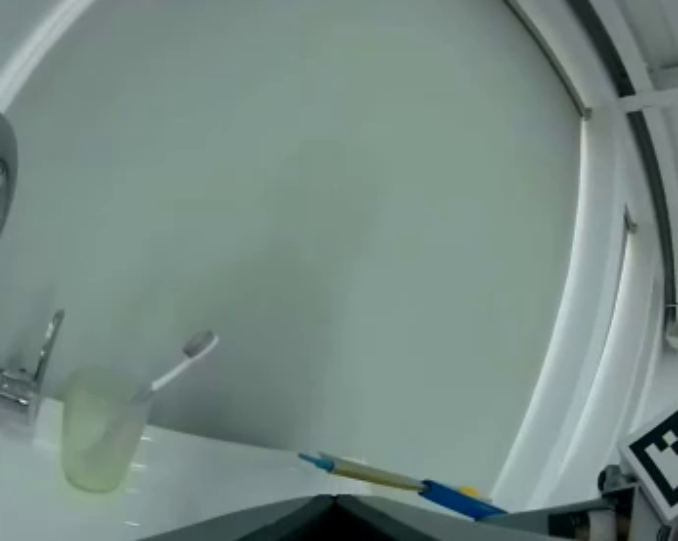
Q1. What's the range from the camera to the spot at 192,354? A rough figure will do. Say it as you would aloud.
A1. Twenty-four centimetres

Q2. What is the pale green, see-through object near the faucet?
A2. A plastic cup

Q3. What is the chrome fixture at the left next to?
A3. It is next to a translucent pale green cup.

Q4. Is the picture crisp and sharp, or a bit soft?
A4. The picture is a bit soft and hazy, without much fine detail.

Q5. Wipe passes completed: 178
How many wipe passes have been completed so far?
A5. 178 wipe passes have been completed.

